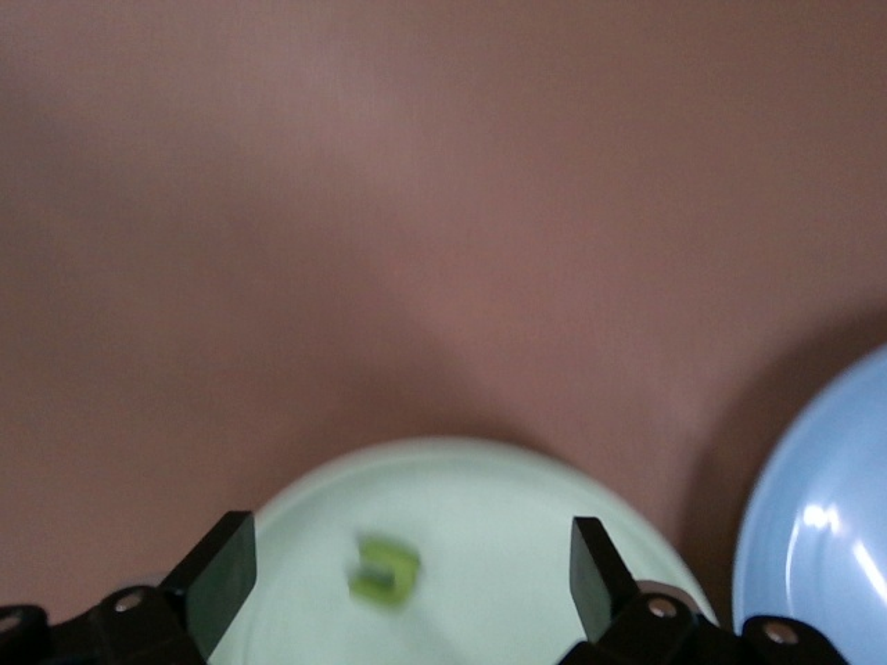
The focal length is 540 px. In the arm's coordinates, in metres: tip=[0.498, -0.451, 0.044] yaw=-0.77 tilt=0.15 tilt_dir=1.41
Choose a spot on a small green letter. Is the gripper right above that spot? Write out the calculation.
Small green letter: at (385, 572)
Going straight down, the gripper lands at: (430, 504)
Gap right in the image: about -0.018 m
Gap up in the image: about -0.027 m
Image right, in the arm's axes = (cos(yaw), sin(yaw)) = (cos(-0.77), sin(-0.77)) = (0.718, -0.696)
Image up, in the arm's axes = (-sin(yaw), cos(yaw)) = (0.696, 0.718)
Move = gap right * image right + gap up * image up = -0.018 * (0.718, -0.696) + (-0.027) * (0.696, 0.718) = (-0.032, -0.007) m
Goal = tip + move = (0.498, -0.451) + (-0.032, -0.007) = (0.466, -0.458) m
Distance to move = sqrt((-0.032)^2 + (-0.007)^2) = 0.033 m
Lined up (within 0.02 m)? 0.033 >= 0.02, so no
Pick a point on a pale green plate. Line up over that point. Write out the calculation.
Pale green plate: at (484, 485)
Going straight down, the gripper lands at: (430, 504)
Gap right in the image: about 0.021 m
Gap up in the image: about 0.007 m
Image right, in the arm's axes = (cos(yaw), sin(yaw)) = (cos(-0.77), sin(-0.77)) = (0.718, -0.696)
Image up, in the arm's axes = (-sin(yaw), cos(yaw)) = (0.696, 0.718)
Move = gap right * image right + gap up * image up = 0.021 * (0.718, -0.696) + 0.007 * (0.696, 0.718) = (0.020, -0.010) m
Goal = tip + move = (0.498, -0.451) + (0.020, -0.010) = (0.518, -0.461) m
Distance to move = sqrt(0.020^2 + (-0.010)^2) = 0.022 m
Already lined up (within 0.02 m)? 0.022 >= 0.02, so no
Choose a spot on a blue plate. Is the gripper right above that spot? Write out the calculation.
Blue plate: at (832, 514)
Going straight down, the gripper lands at: (430, 504)
Gap right in the image: about 0.146 m
Gap up in the image: about -0.003 m
Image right, in the arm's axes = (cos(yaw), sin(yaw)) = (cos(-0.77), sin(-0.77)) = (0.718, -0.696)
Image up, in the arm's axes = (-sin(yaw), cos(yaw)) = (0.696, 0.718)
Move = gap right * image right + gap up * image up = 0.146 * (0.718, -0.696) + (-0.003) * (0.696, 0.718) = (0.103, -0.104) m
Goal = tip + move = (0.498, -0.451) + (0.103, -0.104) = (0.601, -0.555) m
Distance to move = sqrt(0.103^2 + (-0.104)^2) = 0.146 m
Lined up (within 0.02 m)? 0.146 >= 0.02, so no
